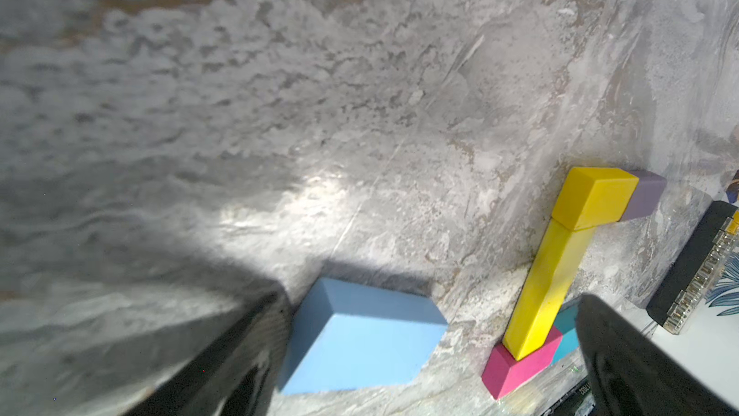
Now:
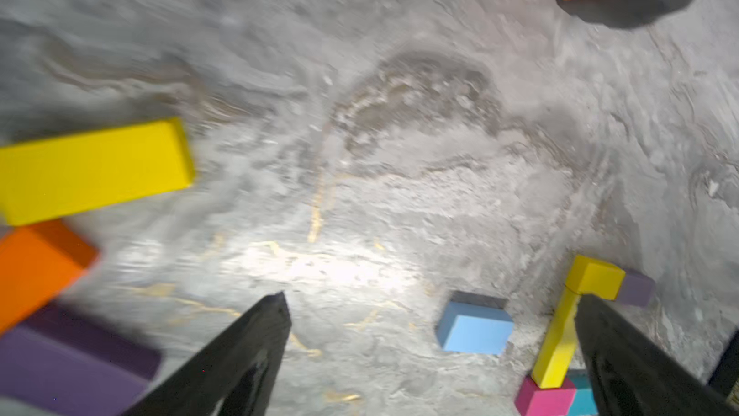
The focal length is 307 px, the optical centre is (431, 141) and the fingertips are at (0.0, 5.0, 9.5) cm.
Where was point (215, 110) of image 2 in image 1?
out of view
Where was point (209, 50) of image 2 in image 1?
out of view
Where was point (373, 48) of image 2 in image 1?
out of view
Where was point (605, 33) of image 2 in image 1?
out of view
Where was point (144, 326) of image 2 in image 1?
out of view
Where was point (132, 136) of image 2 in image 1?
out of view
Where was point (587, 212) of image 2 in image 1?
[593, 93]
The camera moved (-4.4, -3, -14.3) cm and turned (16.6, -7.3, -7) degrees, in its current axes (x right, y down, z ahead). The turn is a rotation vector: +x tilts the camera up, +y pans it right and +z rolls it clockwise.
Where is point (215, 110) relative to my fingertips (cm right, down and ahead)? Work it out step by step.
Match in image 1: out of view, so can't triangulate
Depth by eye ≈ 15.2 cm
Right of the camera = (x - centre x) * depth / focal length = (215 - 431) * 15.2 / 307 = -10.7 cm
Down from the camera = (y - centre y) * depth / focal length = (110 - 141) * 15.2 / 307 = -1.5 cm
Offset = (right, down, depth) - fingertips = (-10.7, -1.5, 15.2) - (0.0, 5.0, 9.5) = (-10.7, -6.5, 5.7) cm
Between the fingers? no
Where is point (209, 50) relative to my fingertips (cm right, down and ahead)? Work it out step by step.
Match in image 1: out of view, so can't triangulate
Depth by eye ≈ 14.7 cm
Right of the camera ≈ -10.6 cm
Down from the camera ≈ -4.0 cm
Offset = (right, down, depth) - fingertips = (-10.6, -4.0, 14.7) - (0.0, 5.0, 9.5) = (-10.6, -9.0, 5.2) cm
Between the fingers? no
